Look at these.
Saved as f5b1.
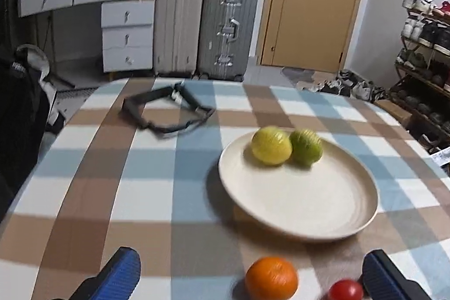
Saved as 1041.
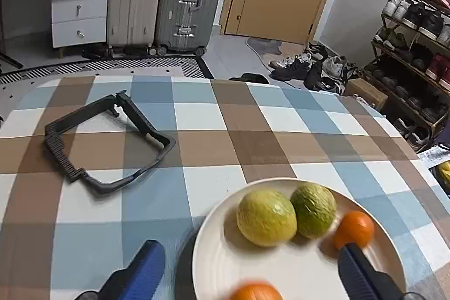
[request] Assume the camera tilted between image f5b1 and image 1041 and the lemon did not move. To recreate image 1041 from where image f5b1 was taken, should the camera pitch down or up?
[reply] up
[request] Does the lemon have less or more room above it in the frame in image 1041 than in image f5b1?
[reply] more
